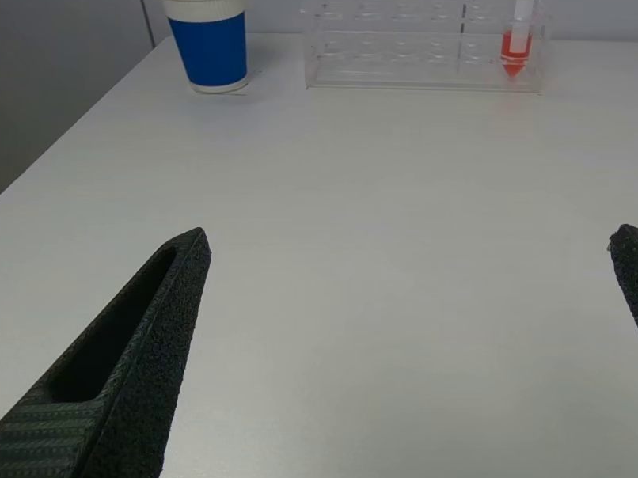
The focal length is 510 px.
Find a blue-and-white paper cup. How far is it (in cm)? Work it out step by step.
Location: (206, 17)
Edge pixels: (174, 36), (245, 33)
Size in the image = √((245 − 174)² + (36 − 33)²) = 71 px
True size ≈ 6.4 cm
Depth = focal length × true size / size in the image = 510 × 6.4 / 71 = 46.0 cm
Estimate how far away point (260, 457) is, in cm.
22.5
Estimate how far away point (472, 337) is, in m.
0.276
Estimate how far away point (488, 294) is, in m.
0.302
